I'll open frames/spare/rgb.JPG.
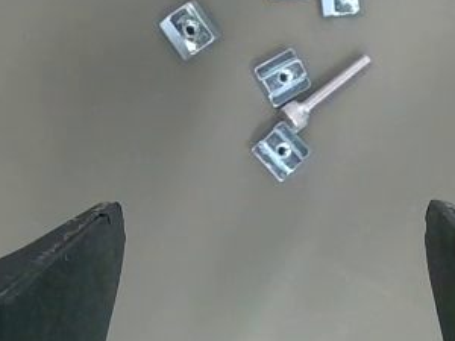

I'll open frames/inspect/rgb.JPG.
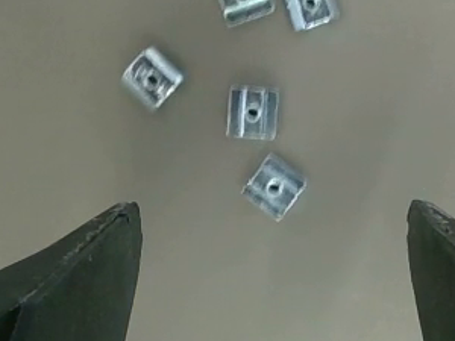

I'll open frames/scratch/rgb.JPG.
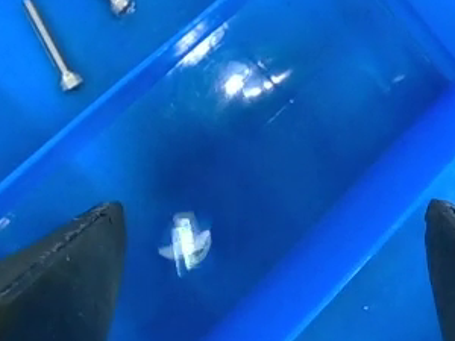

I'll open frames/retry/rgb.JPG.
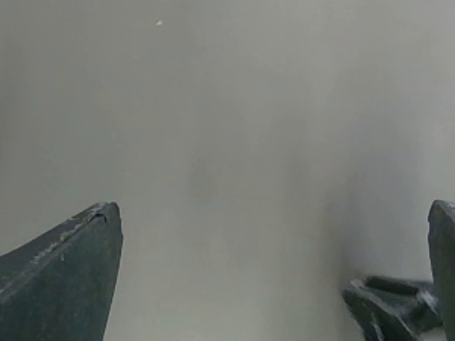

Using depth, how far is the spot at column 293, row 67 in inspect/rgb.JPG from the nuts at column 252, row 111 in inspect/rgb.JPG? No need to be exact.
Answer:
24 mm.
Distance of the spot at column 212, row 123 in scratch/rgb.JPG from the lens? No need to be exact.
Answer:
220 mm.
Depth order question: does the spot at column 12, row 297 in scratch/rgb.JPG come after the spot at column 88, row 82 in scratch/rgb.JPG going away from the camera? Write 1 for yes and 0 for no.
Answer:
0
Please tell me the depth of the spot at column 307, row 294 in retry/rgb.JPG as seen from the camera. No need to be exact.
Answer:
380 mm.
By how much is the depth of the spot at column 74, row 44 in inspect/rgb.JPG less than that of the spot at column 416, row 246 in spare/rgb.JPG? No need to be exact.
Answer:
37 mm.
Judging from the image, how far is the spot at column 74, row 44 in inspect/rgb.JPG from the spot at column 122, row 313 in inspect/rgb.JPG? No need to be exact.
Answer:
142 mm.
